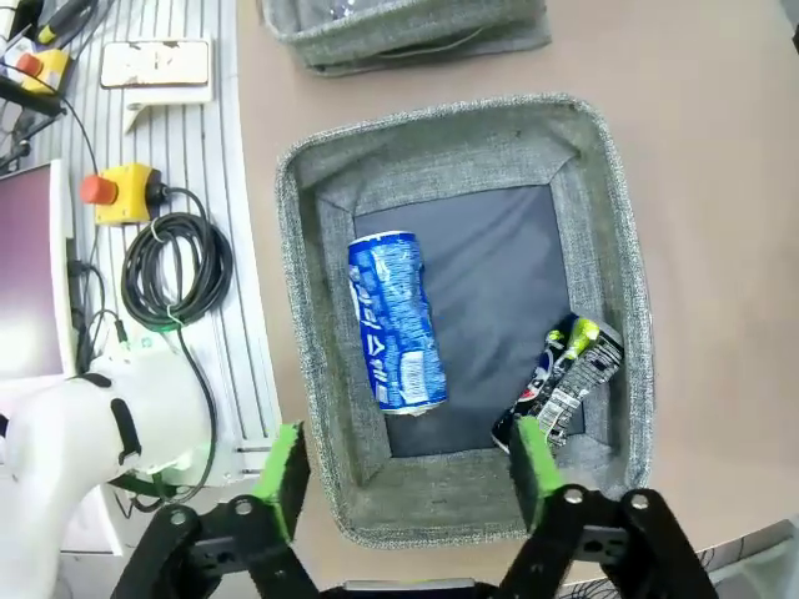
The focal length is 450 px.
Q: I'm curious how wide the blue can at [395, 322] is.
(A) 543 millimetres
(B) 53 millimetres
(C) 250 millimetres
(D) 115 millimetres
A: B
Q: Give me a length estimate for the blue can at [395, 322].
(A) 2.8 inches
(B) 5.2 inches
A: B
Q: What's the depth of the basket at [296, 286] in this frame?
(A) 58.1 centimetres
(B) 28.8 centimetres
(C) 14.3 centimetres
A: B
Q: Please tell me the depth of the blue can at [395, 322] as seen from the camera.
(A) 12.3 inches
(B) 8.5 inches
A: A
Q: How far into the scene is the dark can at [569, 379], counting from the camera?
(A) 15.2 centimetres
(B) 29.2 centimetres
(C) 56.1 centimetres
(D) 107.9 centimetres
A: B
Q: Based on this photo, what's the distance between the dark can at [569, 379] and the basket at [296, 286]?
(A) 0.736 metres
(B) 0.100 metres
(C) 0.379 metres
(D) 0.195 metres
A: D
